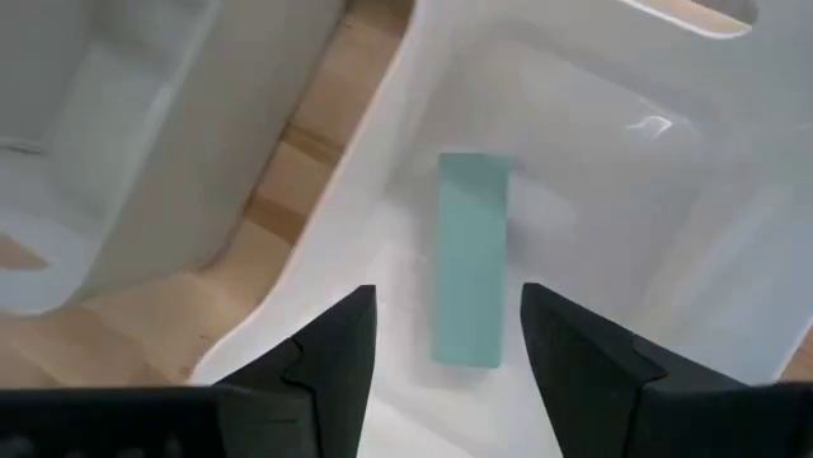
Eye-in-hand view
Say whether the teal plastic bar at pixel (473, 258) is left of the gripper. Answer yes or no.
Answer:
No
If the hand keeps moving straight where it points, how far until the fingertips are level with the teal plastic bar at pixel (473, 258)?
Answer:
2.7 inches
